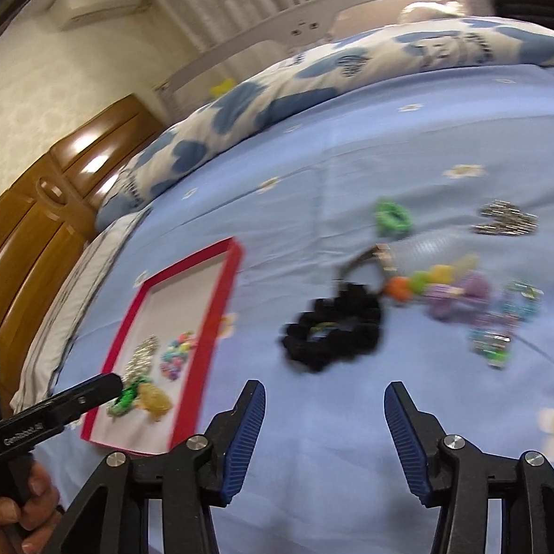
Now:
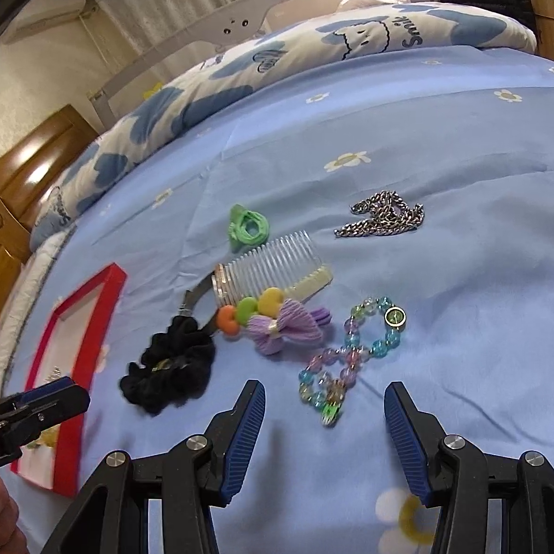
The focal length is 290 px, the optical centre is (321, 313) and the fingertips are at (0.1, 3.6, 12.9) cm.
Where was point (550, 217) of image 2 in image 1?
out of view
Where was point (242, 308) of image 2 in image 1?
[414, 279]
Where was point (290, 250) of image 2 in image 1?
[441, 239]
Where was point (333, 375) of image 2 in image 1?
[496, 332]
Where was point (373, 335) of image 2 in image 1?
[520, 306]
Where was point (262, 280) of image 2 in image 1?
[422, 260]
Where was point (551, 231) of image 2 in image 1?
out of view
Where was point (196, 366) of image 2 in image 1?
[375, 326]
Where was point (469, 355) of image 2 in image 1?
out of view
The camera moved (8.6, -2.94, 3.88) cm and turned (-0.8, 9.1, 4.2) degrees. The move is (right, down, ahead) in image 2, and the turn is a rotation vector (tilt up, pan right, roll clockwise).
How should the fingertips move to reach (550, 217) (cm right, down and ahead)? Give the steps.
Same point in image 1: out of view, so can't triangulate
Depth by eye ≈ 14.6 cm
Right of the camera ≈ 16.0 cm
Down from the camera ≈ -6.7 cm
From the fingertips = (right, down, depth) - fingertips = (16.0, -6.7, 14.6) - (0.1, 3.6, 12.9) = (15.9, -10.3, 1.7) cm
Would closing now pinch that exact spot? no
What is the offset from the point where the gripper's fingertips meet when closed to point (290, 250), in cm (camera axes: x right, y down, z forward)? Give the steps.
Same point in image 1: (441, 239)
Lens distortion: too large to triangulate
Depth by eye ≈ 19.8 cm
Right of the camera = (x - centre x) * depth / focal length = (290 - 321) * 19.8 / 290 = -2.1 cm
Down from the camera = (y - centre y) * depth / focal length = (250 - 313) * 19.8 / 290 = -4.3 cm
From the fingertips = (right, down, depth) - fingertips = (-2.1, -4.3, 19.8) - (0.1, 3.6, 12.9) = (-2.2, -7.9, 6.9) cm
Would closing now pinch that exact spot? no
